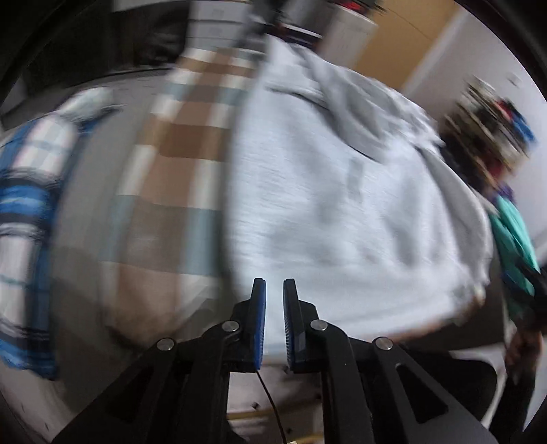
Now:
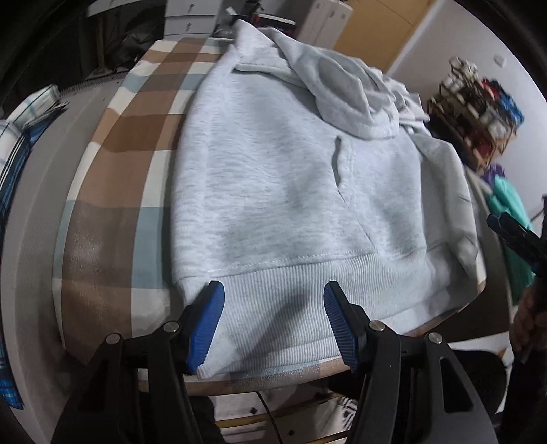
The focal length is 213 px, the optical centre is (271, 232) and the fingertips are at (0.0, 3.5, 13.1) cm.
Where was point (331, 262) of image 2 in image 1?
[351, 266]
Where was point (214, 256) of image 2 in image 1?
[261, 252]
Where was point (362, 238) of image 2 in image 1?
[375, 249]
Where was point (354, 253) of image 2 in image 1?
[368, 261]
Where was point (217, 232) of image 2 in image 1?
[262, 233]
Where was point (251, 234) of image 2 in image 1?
[288, 238]
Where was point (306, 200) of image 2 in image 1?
[331, 215]
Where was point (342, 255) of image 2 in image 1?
[359, 261]
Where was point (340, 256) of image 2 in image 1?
[358, 262]
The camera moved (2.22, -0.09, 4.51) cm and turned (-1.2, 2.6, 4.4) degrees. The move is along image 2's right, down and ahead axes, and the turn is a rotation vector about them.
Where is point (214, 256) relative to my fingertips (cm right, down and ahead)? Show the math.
Match in image 1: (261, 252)
Lens distortion: small
With the camera's turn undone = (261, 252) rotated by (1.2, -2.6, -4.4) degrees = (253, 249)
Parallax in x = 253 - 214 = 39 px
Pixels from centre = 253 - 271 = -18 px
Depth = (focal length · move right - pixels from centre · move ahead) / parallax = (213 · 2.22 - (-18) · 4.51) / 39 = (472.86 - (-81.18)) / 39 = 554.04 / 39 = 14.2 cm
Right of the camera = (x - centre x) · depth / focal length = (214 - 271) · 14.2 / 213 = -3.8 cm
Down from the camera = (y - centre y) · depth / focal length = (256 - 232) · 14.2 / 213 = 1.6 cm
Offset = (right, down, depth) - fingertips = (-3.8, 1.6, 14.2) - (0.0, 3.5, 13.1) = (-3.8, -1.9, 1.1) cm
Between the fingers? no
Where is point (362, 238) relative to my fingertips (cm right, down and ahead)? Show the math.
Match in image 1: (375, 249)
Lens distortion: small
With the camera's turn undone = (375, 249) rotated by (1.2, -2.6, -4.4) degrees = (364, 237)
Parallax in x = 364 - 362 = 2 px, too small to triangulate
Depth by eye ≈ 17.1 cm
Right of the camera ≈ 7.8 cm
Down from the camera ≈ 0.6 cm
Offset = (right, down, depth) - fingertips = (7.8, 0.6, 17.1) - (0.0, 3.5, 13.1) = (7.8, -2.9, 4.0) cm
Between the fingers? no
